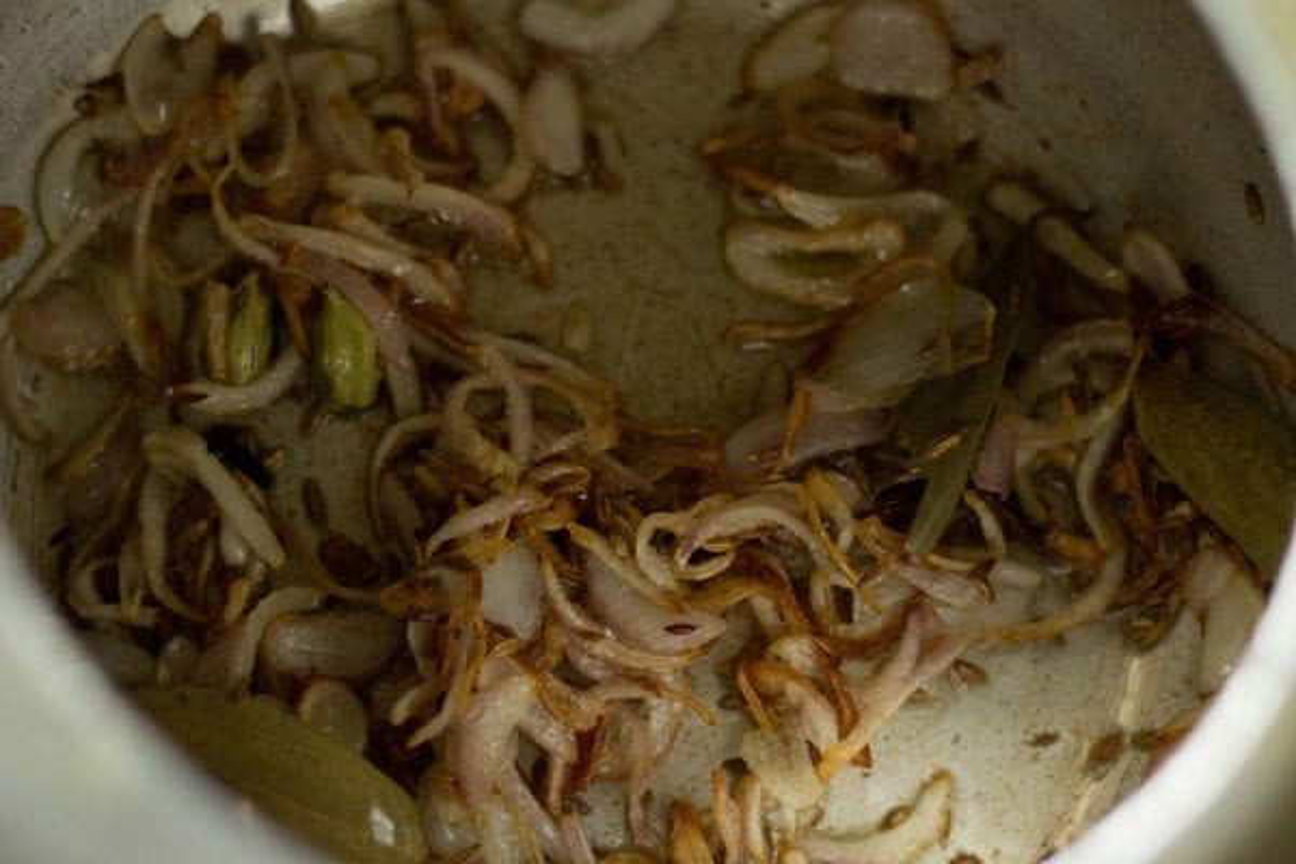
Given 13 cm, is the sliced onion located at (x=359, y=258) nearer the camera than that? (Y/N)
N
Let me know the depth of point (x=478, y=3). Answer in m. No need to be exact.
It's about 0.30 m away.
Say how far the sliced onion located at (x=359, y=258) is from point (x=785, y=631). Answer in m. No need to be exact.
Best guess: 0.07 m.
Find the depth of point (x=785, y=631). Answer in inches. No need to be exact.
Around 11 in.
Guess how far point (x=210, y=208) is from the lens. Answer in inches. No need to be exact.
Roughly 11 in from the viewpoint.
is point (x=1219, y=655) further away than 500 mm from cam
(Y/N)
N
